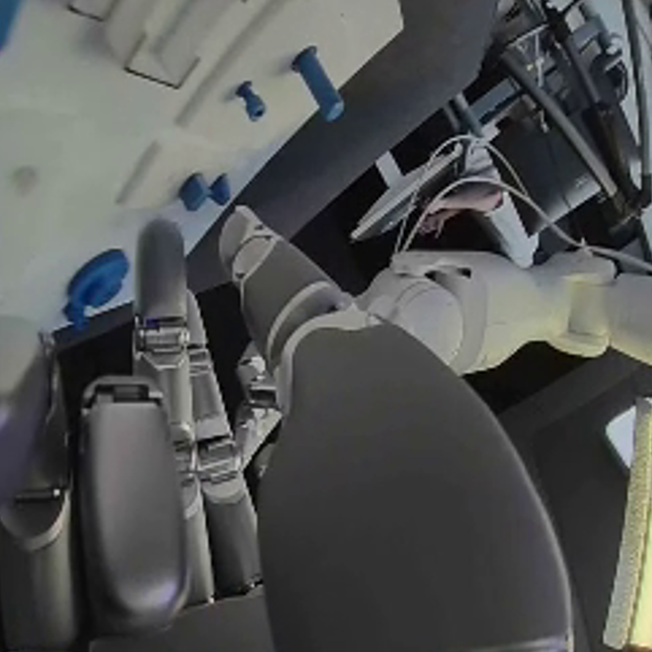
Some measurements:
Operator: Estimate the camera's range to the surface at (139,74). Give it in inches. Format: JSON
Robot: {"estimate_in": 5.2}
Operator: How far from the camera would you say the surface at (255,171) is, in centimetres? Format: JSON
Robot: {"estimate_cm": 37.3}
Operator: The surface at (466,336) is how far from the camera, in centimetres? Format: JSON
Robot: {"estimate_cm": 38.2}
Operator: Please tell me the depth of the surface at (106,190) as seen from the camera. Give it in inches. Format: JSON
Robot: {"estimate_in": 8.2}
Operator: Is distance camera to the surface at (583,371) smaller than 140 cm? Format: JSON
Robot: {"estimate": false}
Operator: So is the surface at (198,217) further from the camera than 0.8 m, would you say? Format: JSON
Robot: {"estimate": false}
